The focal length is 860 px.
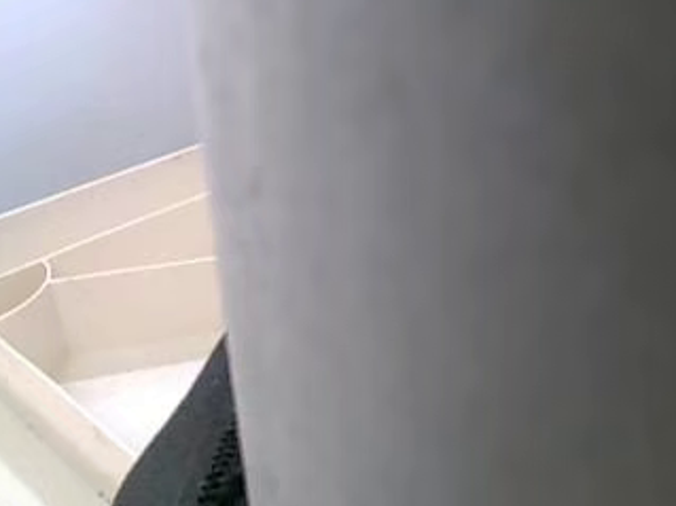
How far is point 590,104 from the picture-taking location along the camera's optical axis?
0.042 metres

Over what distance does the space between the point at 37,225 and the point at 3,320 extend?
52mm

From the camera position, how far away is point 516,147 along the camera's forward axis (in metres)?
0.044

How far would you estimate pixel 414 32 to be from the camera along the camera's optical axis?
0.044 meters

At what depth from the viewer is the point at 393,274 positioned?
0.049 m

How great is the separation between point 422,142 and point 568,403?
1.7 centimetres

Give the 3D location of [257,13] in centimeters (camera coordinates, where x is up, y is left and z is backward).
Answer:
(1.4, 0.4, -4.9)

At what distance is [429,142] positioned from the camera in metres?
0.045

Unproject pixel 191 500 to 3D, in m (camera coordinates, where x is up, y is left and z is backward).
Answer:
(-0.018, 0.011, -0.066)

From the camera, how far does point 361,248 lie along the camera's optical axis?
50mm

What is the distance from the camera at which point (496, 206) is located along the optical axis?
0.149 ft

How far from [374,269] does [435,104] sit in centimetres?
1.1

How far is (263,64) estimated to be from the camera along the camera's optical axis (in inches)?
1.95

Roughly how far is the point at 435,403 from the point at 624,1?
0.084 feet
